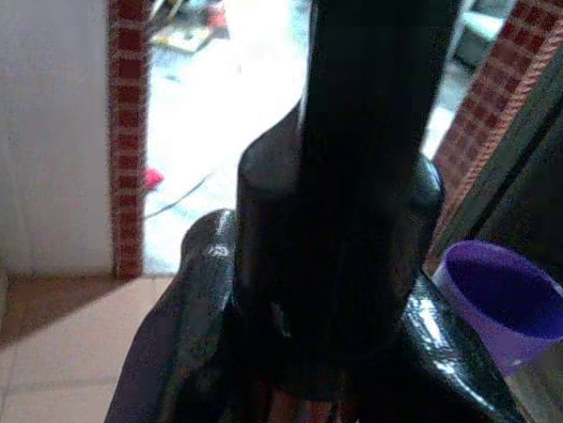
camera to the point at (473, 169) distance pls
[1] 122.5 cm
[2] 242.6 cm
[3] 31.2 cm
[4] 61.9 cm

[1] 122.5 cm

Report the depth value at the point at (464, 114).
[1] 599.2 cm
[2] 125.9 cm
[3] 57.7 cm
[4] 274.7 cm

[2] 125.9 cm

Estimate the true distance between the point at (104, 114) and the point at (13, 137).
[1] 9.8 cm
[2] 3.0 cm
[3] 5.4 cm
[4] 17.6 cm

[4] 17.6 cm

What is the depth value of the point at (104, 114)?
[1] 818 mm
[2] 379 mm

[1] 818 mm

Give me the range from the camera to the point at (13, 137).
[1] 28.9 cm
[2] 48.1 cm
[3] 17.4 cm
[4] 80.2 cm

[4] 80.2 cm

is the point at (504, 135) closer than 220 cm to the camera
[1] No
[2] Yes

[2] Yes

